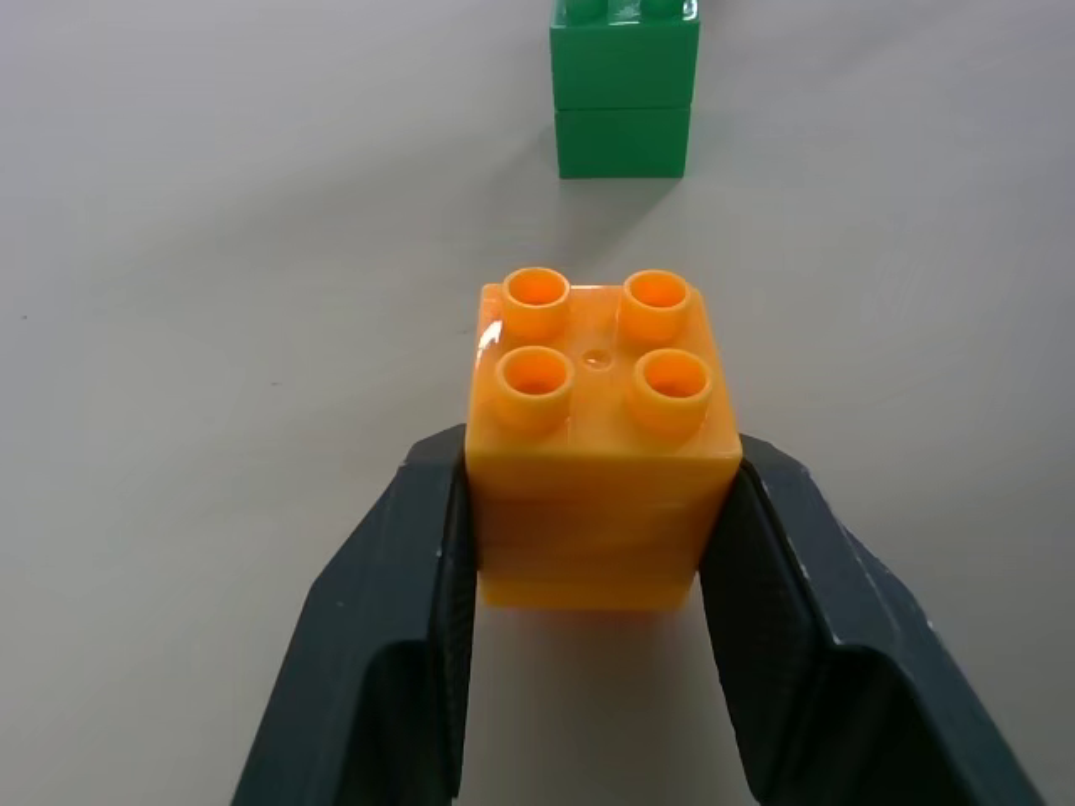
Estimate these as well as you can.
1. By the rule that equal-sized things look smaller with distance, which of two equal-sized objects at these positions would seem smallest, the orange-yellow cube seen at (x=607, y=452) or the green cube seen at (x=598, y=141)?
the green cube
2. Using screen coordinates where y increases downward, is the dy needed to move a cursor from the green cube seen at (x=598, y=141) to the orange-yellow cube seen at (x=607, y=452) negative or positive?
positive
